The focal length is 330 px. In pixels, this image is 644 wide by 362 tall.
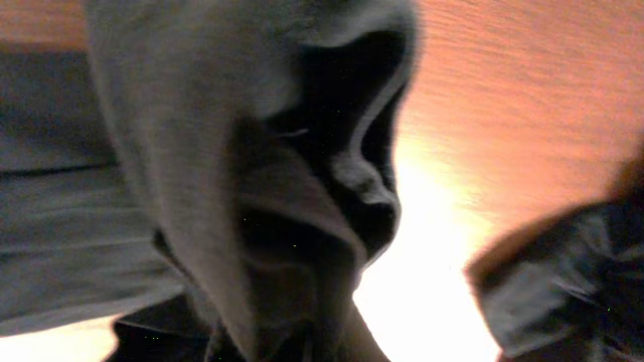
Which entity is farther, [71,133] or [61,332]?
[61,332]

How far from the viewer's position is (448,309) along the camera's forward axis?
29.4 centimetres

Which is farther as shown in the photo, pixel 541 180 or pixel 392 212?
pixel 541 180

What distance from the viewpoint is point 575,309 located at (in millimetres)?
311

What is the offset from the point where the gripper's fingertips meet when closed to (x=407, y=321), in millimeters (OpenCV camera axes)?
(78, 91, 195)

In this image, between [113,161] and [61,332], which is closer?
[113,161]

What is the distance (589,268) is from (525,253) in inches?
2.51

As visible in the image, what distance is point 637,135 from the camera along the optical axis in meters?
0.257

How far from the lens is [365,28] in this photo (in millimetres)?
174

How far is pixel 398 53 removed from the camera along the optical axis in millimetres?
184

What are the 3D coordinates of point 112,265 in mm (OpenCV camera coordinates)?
(-128, 53, 201)

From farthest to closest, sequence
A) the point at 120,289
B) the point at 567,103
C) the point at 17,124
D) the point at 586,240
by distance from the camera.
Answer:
the point at 586,240 > the point at 567,103 > the point at 120,289 > the point at 17,124

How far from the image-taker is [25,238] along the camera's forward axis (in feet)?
0.589

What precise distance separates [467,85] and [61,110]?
0.235m

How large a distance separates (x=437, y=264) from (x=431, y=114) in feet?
0.420

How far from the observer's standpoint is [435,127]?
0.221m

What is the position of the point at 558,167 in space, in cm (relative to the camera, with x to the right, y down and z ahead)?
(18.9, -1.0, 25.5)

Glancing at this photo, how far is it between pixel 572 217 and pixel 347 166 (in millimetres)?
216

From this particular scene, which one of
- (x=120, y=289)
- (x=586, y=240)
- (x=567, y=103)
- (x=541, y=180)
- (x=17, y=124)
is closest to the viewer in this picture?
(x=17, y=124)

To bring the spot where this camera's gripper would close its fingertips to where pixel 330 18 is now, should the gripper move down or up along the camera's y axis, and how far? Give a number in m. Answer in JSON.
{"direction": "up", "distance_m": 0.118}

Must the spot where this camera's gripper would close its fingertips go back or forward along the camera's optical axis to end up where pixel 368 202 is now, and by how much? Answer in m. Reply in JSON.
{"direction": "forward", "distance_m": 0.127}

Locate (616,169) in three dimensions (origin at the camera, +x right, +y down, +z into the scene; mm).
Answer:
(245, -9, 267)

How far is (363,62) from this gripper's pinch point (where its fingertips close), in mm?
136

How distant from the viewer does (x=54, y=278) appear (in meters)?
0.193

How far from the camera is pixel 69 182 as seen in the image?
0.175m

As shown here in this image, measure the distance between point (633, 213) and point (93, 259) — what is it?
1.367 feet
